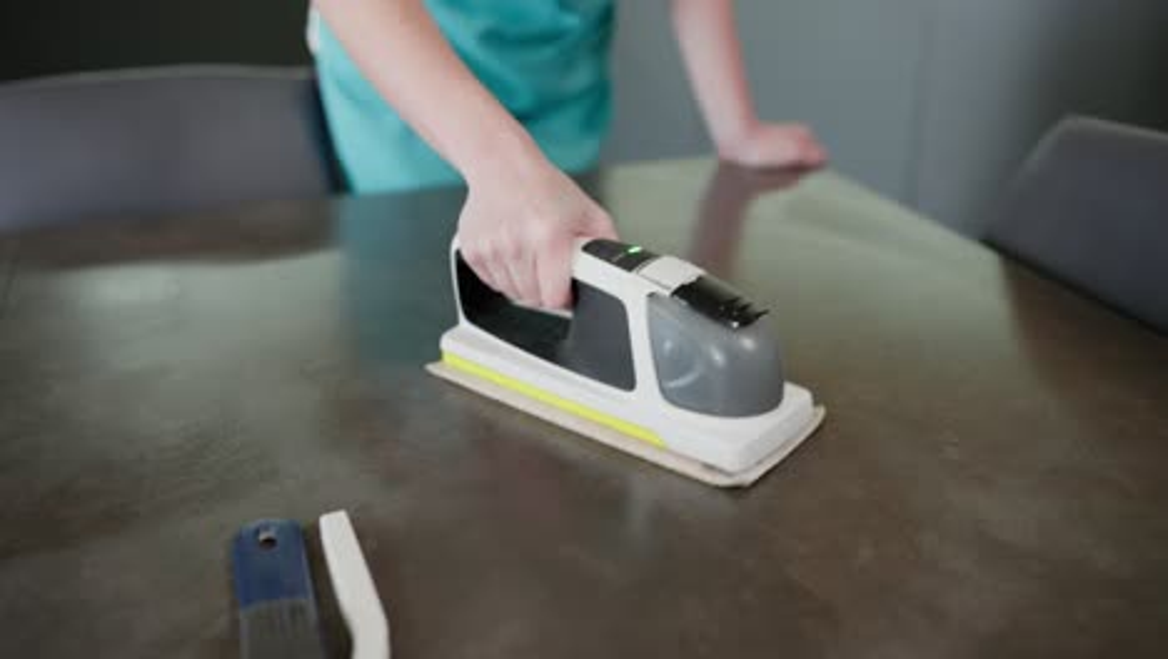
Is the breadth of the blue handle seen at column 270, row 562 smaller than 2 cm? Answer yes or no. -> no
